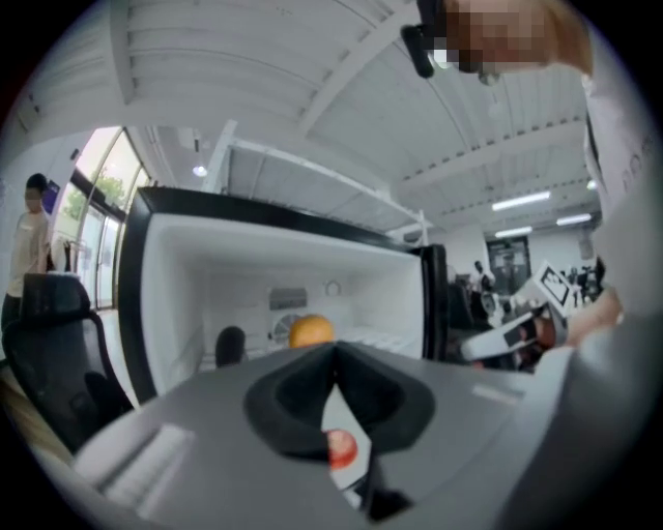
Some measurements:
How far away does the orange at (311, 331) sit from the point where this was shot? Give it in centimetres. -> 19.9 cm
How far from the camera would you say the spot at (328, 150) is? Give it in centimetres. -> 155.9 cm
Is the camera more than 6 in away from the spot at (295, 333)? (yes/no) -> Yes
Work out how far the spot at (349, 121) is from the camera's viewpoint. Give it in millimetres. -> 1343 mm
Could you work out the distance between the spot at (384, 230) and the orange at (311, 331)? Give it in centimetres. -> 202.8 cm
